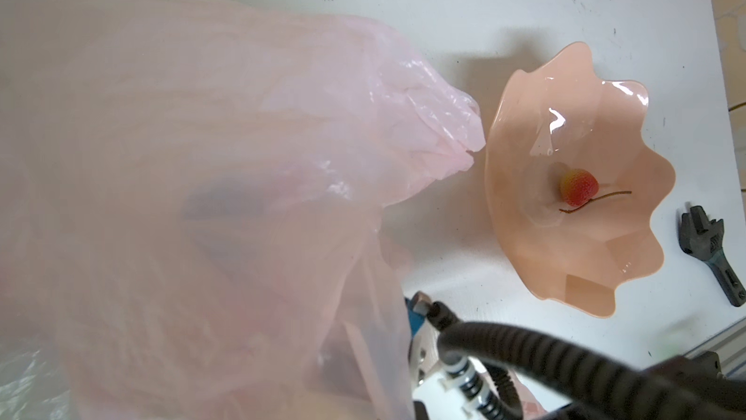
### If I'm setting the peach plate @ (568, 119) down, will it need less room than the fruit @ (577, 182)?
No.

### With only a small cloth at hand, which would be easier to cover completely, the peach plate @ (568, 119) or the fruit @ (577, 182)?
The fruit.

